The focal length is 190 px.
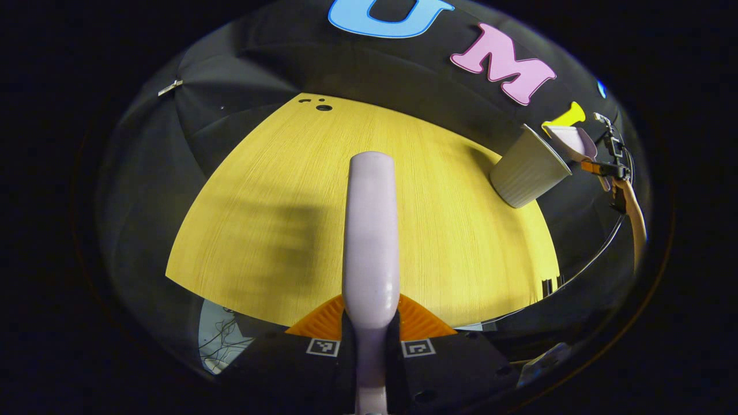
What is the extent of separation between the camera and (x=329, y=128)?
43.4cm

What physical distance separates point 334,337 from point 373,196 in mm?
104

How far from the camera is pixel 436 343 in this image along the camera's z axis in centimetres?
6.3

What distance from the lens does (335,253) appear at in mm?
267

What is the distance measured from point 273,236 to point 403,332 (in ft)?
0.791

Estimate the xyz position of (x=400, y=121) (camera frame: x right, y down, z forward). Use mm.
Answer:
(109, -345, 557)

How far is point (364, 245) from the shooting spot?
112 mm

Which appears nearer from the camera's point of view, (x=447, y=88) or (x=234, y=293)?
(x=234, y=293)

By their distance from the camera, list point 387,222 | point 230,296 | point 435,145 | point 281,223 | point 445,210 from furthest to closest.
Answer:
point 435,145, point 445,210, point 281,223, point 230,296, point 387,222

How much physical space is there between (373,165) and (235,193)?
0.911ft

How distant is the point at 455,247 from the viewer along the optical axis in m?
0.332

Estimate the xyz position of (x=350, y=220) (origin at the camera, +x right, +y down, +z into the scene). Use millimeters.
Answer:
(-12, 7, 121)

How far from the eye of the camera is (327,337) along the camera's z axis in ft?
0.252

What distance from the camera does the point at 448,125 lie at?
2.007 ft

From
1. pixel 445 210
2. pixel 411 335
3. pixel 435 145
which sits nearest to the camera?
pixel 411 335

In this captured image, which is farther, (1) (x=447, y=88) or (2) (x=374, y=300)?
(1) (x=447, y=88)

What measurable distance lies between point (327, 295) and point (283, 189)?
0.697 feet

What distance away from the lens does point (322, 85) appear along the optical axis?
49.8cm

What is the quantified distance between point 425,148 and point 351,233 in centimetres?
47.4

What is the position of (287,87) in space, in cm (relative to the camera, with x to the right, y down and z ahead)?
(-30.5, -52.1, 49.1)

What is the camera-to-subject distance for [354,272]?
0.346 ft

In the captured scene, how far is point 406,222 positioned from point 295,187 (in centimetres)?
21.4

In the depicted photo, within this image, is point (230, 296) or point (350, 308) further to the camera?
point (230, 296)
